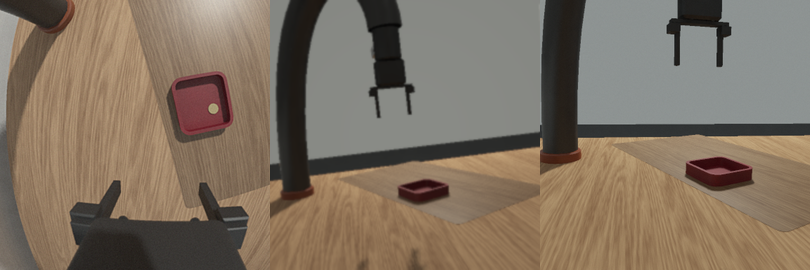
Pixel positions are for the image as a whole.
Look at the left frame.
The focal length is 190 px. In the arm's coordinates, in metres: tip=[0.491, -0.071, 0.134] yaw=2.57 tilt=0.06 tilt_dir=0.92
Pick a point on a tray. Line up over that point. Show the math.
Tray: pixel (200, 101)
Going straight down, the gripper lands at: (161, 135)
Offset right in the image ≈ 0.068 m
Offset up in the image ≈ 0.066 m
Image right, in the arm's axes = (cos(yaw), sin(yaw)) = (cos(2.57), sin(2.57)) = (-0.841, 0.541)
Image up, in the arm's axes = (-sin(yaw), cos(yaw)) = (-0.541, -0.841)
Move = offset right * image right + offset up * image up = 0.068 * (-0.841, 0.541) + 0.066 * (-0.541, -0.841) = (-0.093, -0.019) m
Goal = tip + move = (0.491, -0.071) + (-0.093, -0.019) = (0.398, -0.090) m
Distance to move = sqrt((-0.093)^2 + (-0.019)^2) = 0.095 m
Already lined up (within 0.02 m)? 0.095 >= 0.02, so no
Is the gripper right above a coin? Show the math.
Coin: pixel (213, 108)
Going straight down, the gripper lands at: (161, 135)
Offset right in the image ≈ 0.093 m
Offset up in the image ≈ 0.055 m
Image right, in the arm's axes = (cos(yaw), sin(yaw)) = (cos(2.57), sin(2.57)) = (-0.841, 0.541)
Image up, in the arm's axes = (-sin(yaw), cos(yaw)) = (-0.541, -0.841)
Move = offset right * image right + offset up * image up = 0.093 * (-0.841, 0.541) + 0.055 * (-0.541, -0.841) = (-0.108, 0.004) m
Goal = tip + move = (0.491, -0.071) + (-0.108, 0.004) = (0.383, -0.067) m
Distance to move = sqrt((-0.108)^2 + 0.004^2) = 0.108 m
Lined up (within 0.02 m)? 0.108 >= 0.02, so no
